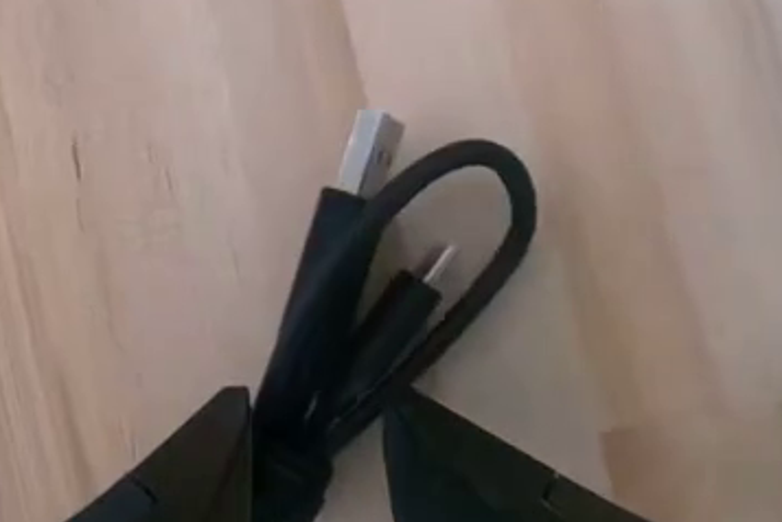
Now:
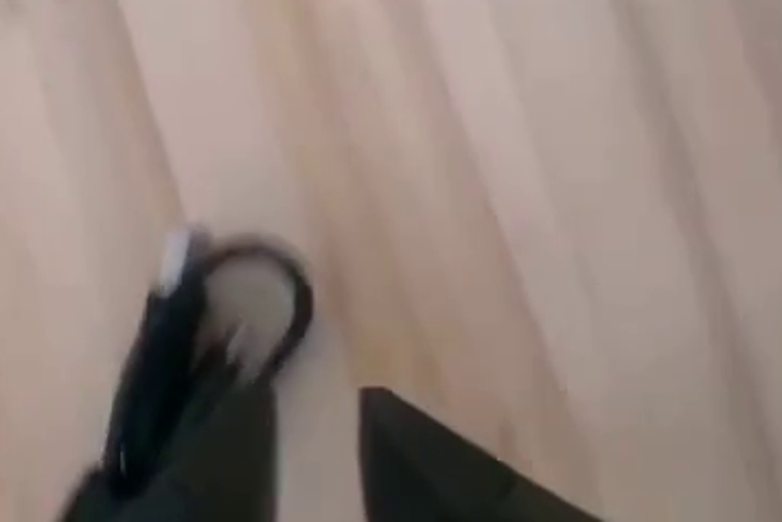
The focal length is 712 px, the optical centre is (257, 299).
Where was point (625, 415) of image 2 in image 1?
out of view
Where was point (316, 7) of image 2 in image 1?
out of view
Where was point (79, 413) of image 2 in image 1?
[220, 354]
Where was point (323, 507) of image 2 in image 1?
hidden
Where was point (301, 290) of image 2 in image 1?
[523, 213]
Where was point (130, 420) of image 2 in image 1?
[296, 363]
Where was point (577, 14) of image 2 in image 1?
out of view
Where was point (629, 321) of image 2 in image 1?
out of view
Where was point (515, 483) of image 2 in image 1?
on the gripper
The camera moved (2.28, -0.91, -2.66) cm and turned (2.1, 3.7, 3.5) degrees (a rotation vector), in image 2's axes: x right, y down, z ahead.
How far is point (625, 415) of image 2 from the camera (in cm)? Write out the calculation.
Same point in image 1: out of view, so can't triangulate
Estimated depth: about 11.9 cm
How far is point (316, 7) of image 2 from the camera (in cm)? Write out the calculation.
Same point in image 1: out of view, so can't triangulate
Estimated depth: about 13.2 cm
